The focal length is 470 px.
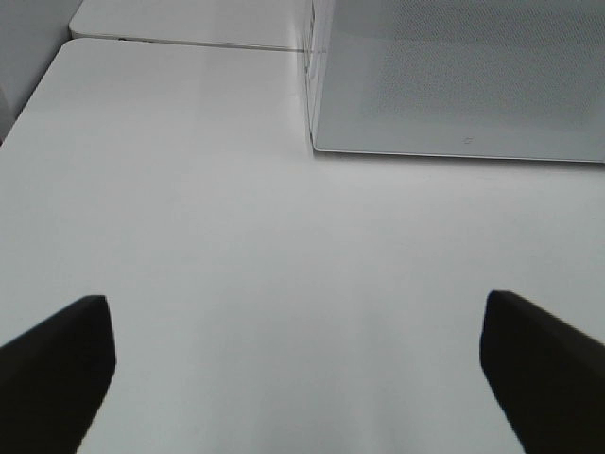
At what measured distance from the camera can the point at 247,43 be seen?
2.518 feet

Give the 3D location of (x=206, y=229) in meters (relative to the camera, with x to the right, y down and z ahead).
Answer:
(-0.096, 0.023, 0.474)

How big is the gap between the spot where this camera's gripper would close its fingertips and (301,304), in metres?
0.301

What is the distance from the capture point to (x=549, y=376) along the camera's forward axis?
94 mm

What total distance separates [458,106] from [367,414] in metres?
0.334

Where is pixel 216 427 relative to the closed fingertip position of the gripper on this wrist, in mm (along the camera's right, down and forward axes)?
(-61, 129, 220)

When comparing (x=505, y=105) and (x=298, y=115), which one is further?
(x=298, y=115)

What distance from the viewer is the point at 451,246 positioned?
0.472m

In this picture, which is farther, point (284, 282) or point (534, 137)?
point (534, 137)

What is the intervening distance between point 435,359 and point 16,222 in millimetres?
416

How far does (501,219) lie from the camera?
1.647ft

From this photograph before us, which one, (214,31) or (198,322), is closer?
(198,322)

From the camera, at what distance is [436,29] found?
0.450 m

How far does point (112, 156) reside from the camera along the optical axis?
54.7 centimetres

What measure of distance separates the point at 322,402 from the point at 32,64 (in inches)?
23.77

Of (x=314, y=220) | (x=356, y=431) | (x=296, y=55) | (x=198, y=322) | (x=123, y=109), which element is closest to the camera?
(x=356, y=431)

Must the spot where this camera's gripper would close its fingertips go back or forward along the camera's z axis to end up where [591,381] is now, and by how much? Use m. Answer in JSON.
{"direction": "back", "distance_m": 0.039}

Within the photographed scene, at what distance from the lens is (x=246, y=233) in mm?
472

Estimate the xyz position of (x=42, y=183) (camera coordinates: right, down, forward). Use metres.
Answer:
(-0.279, -0.024, 0.508)

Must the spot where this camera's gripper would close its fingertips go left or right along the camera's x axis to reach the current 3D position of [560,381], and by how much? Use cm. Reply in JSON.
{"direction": "right", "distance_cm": 5.0}

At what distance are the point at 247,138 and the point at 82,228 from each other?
21.7 centimetres

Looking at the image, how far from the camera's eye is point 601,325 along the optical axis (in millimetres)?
416

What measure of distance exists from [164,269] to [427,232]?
0.867ft

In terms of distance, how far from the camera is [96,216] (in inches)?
18.84

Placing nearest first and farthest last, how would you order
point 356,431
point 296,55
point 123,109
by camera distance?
point 356,431 → point 123,109 → point 296,55

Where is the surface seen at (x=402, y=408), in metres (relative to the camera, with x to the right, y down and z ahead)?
(0.077, 0.154, 0.358)

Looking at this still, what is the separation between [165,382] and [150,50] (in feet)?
1.760
